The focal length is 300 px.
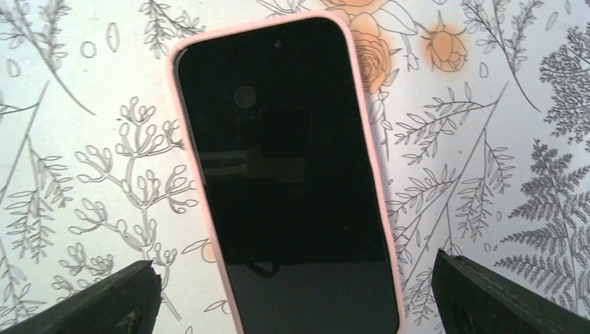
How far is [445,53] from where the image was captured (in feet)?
0.445

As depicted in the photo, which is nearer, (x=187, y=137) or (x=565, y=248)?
(x=187, y=137)

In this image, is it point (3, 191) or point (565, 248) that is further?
point (565, 248)

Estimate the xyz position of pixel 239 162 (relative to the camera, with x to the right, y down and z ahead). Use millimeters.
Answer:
(-24, -3, 126)

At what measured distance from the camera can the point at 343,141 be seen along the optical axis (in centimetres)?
12.6

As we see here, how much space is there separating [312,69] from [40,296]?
156 mm

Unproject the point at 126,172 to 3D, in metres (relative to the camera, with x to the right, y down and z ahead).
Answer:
(-0.074, 0.001, 0.130)

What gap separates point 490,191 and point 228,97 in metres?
0.131

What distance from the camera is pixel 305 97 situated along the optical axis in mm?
122

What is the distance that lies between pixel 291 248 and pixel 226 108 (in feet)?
0.221

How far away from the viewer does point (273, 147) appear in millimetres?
125

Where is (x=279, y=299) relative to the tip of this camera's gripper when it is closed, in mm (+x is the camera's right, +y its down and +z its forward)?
(-10, 26, 43)

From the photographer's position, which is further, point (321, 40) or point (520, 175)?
point (520, 175)

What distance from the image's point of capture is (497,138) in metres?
0.143

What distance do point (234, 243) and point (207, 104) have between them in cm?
6.2

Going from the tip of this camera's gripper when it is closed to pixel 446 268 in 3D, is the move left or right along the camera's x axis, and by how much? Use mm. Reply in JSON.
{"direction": "right", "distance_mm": 45}

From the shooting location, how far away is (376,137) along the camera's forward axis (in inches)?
5.41

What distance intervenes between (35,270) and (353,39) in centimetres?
17.0

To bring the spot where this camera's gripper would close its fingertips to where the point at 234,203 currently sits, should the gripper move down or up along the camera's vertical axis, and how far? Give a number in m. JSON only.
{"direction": "up", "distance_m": 0.019}

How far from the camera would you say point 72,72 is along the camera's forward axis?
0.123 m

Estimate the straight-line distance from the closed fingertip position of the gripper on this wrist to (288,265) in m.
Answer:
0.042

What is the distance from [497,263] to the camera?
150 millimetres

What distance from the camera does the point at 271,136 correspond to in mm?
124

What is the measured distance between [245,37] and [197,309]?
0.403 ft

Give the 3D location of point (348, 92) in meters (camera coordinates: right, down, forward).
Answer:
(0.021, -0.032, 0.123)
